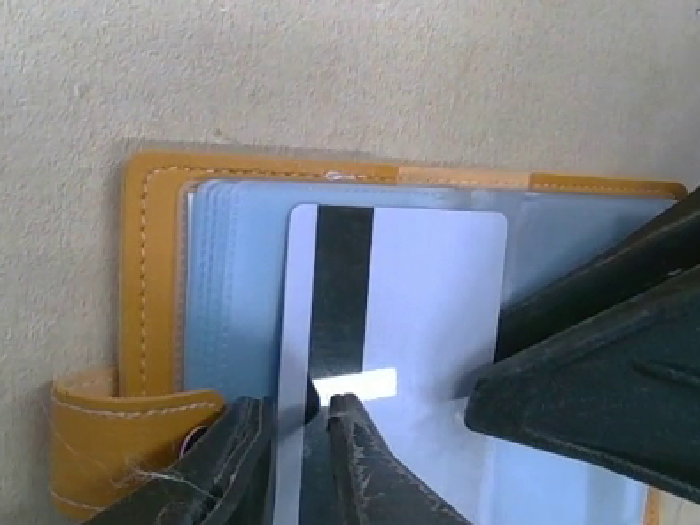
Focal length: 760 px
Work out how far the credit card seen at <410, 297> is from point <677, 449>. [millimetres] About 63 millimetres.
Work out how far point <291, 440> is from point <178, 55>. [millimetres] About 77 millimetres.
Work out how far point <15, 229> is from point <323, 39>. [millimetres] About 71 millimetres.
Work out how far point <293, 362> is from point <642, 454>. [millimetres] About 74 millimetres.
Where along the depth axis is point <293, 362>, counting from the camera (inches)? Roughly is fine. About 6 inches.
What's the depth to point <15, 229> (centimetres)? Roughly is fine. About 13 centimetres.
